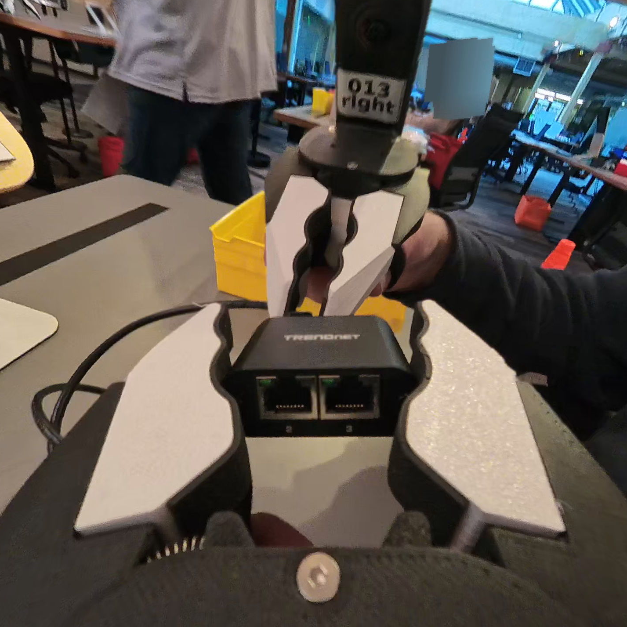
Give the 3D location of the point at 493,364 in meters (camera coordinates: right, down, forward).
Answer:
(0.048, 0.014, 0.092)

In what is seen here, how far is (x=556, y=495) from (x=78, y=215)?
31.20 inches

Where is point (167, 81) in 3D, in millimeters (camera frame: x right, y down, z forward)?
(-400, -641, 1028)

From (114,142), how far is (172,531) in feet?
10.042

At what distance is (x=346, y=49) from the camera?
19.1 cm

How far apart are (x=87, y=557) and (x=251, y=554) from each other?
26 millimetres

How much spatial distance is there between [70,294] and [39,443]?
23.5 centimetres

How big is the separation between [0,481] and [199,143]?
1.229m

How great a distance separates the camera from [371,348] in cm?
10.1

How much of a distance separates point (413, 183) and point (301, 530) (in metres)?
0.280

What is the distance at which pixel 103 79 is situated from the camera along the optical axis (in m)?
3.097

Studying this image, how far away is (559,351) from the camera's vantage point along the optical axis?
354 millimetres

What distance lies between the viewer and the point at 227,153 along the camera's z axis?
1.322m

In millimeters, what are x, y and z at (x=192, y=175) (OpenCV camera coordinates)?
(-1044, -1195, 3179)

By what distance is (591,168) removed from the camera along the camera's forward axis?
11.198 ft

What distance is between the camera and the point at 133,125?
110.9 cm

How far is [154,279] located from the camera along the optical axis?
54.9 centimetres

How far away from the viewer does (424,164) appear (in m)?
2.262
